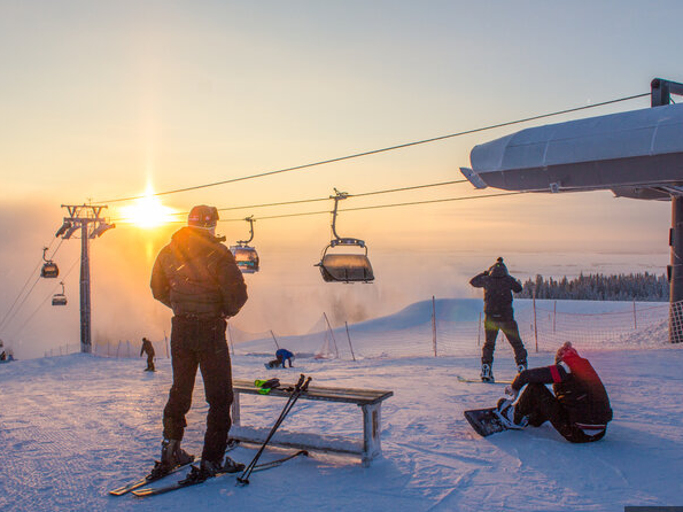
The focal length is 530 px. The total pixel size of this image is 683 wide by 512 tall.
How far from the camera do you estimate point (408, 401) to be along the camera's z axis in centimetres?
799

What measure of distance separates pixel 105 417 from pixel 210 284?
13.0 feet

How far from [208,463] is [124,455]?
4.29 feet

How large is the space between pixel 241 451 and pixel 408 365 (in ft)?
26.1

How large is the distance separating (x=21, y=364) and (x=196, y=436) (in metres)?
14.2

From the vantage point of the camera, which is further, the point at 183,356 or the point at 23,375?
the point at 23,375

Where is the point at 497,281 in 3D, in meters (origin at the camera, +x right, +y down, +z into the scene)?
(2.96, 0.50, 10.23)

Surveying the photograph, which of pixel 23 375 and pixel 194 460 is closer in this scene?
pixel 194 460

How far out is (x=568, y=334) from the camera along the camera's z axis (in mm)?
26475

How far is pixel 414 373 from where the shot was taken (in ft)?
36.7

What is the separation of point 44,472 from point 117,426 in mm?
1769

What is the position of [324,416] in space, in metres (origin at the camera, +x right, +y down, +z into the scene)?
(-0.24, 2.19, 7.25)

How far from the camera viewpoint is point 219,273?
461cm

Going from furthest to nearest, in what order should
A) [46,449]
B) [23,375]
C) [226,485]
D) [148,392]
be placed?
1. [23,375]
2. [148,392]
3. [46,449]
4. [226,485]

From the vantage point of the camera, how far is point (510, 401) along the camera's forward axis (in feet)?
20.8

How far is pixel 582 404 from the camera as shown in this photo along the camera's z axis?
5.63 metres

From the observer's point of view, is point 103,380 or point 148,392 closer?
point 148,392

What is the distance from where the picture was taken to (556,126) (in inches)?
297

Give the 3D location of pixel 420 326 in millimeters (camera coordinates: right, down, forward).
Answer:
(5433, 4888, 36903)

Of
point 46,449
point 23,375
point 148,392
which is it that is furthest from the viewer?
point 23,375

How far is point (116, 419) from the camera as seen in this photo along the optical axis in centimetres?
709

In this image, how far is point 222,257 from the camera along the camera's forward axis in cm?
463

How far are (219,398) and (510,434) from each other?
11.1 feet
